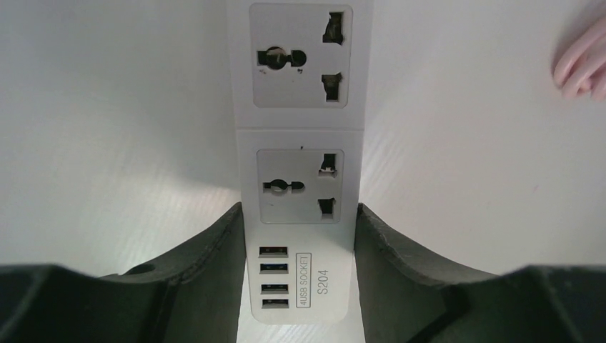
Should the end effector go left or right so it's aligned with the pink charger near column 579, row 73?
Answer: Right
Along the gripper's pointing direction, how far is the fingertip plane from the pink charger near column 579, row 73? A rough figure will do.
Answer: ~74 mm
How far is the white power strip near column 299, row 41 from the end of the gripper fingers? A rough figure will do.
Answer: ~77 mm
